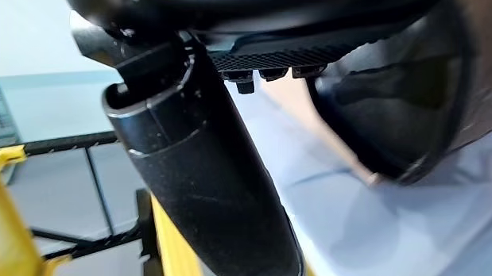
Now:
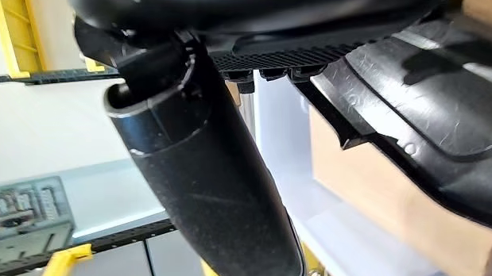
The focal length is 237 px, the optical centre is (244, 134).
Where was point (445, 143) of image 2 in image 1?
hidden
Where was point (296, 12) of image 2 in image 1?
on the gripper
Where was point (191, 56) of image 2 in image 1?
on the gripper
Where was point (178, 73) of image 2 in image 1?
on the gripper
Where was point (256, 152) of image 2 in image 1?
on the gripper
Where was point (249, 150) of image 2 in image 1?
on the gripper
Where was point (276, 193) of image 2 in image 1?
on the gripper
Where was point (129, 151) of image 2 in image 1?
on the gripper
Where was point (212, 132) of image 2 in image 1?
on the gripper
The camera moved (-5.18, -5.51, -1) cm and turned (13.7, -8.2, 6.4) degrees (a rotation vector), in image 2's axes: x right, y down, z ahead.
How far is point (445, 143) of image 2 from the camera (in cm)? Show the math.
Same point in image 1: hidden, so can't triangulate
Depth by eye ~ 18.8 cm
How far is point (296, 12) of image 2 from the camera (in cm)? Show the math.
Same point in image 1: it moves with the camera, so can't triangulate
Depth by eye ~ 4.7 cm
